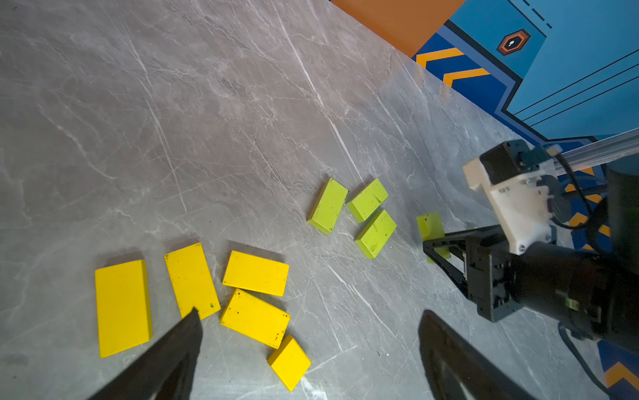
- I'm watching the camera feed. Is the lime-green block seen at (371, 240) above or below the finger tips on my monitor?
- In the photo, the lime-green block seen at (371, 240) is above the finger tips.
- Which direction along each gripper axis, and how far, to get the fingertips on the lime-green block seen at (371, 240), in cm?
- Move 7.6 centimeters right, 8.8 centimeters down and 16.9 centimeters forward.
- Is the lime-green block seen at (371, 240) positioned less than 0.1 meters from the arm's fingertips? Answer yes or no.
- no
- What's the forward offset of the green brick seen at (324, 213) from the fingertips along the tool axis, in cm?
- Something like 16.8 centimeters.
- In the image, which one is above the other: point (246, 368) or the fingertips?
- In the image, the fingertips are above point (246, 368).
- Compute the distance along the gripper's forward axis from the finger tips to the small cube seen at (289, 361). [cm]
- 6.0 centimeters along the approach axis.
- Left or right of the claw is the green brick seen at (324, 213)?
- It's right for the green brick seen at (324, 213).
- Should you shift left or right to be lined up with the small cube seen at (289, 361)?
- Hmm, left.
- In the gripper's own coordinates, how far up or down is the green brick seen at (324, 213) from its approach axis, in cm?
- In the end effector's frame, the vertical correction needed to align with the green brick seen at (324, 213) is 4.9 centimeters down.
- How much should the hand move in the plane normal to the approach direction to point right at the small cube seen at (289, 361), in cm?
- The sideways and vertical offset from the gripper's axis to the small cube seen at (289, 361) is 2.1 centimeters left and 13.6 centimeters down.
